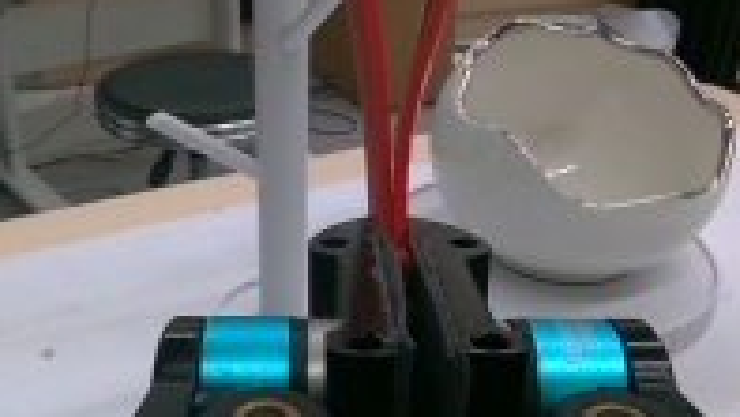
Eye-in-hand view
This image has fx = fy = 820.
the spot at (542, 216) depth = 35.1 centimetres.
white rack position in the image = (279, 65)
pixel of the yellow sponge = No yellow sponge in view.
